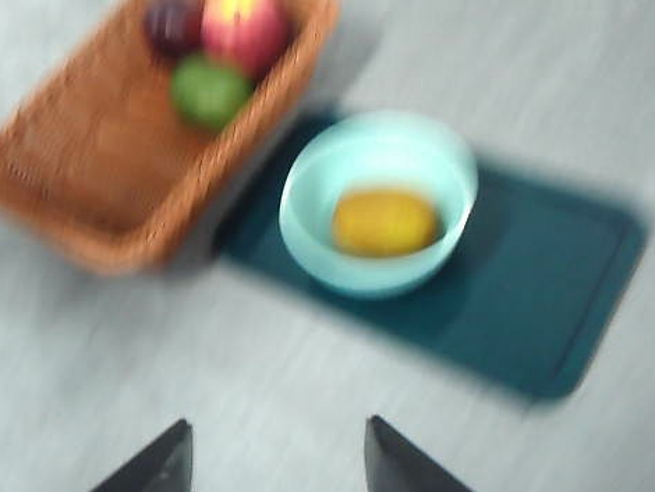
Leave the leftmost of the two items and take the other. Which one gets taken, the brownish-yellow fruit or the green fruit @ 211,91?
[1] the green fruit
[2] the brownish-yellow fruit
2
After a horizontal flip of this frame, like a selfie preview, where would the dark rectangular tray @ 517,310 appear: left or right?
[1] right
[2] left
2
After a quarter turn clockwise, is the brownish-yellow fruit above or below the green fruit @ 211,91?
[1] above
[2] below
2
